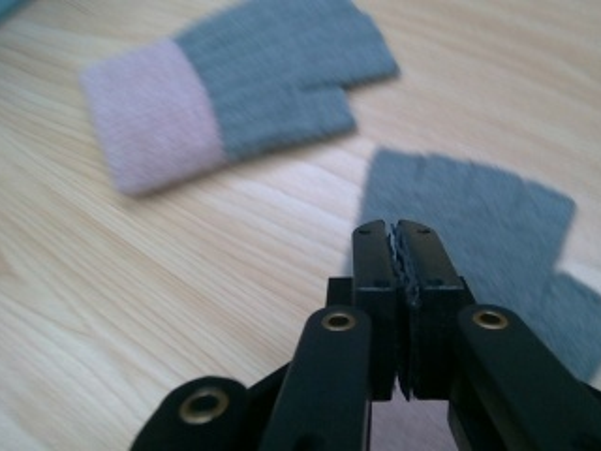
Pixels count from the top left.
Side to side, the width of the pink cuff near x=153, y=117 is about 2 in.
The range from the camera to the pink cuff near x=153, y=117 is 8 in.
